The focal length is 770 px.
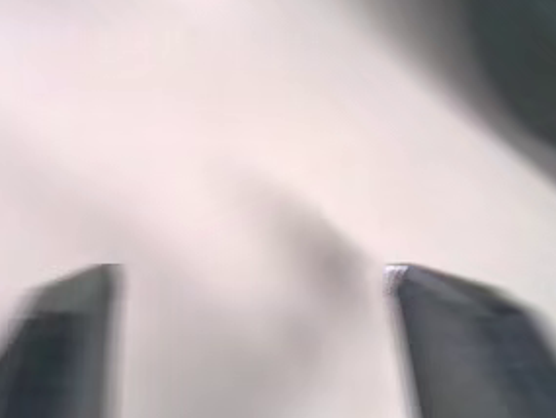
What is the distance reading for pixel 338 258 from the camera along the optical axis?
12.1 centimetres

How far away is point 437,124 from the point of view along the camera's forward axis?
0.136 meters

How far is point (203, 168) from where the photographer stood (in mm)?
122

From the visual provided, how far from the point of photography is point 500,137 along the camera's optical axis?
13.9 centimetres

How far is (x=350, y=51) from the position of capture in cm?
13.7

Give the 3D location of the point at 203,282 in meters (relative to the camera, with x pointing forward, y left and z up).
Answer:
(0.114, 0.011, -0.011)

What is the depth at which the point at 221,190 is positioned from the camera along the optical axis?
0.121 m

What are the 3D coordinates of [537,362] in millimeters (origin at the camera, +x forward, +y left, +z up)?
(78, -25, -15)

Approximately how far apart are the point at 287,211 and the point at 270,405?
0.032 metres

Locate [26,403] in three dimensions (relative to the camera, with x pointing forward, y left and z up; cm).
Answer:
(6.7, 2.2, -1.7)

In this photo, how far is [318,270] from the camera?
0.391 ft

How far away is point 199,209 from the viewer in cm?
11.9

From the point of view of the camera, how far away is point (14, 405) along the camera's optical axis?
0.218 feet
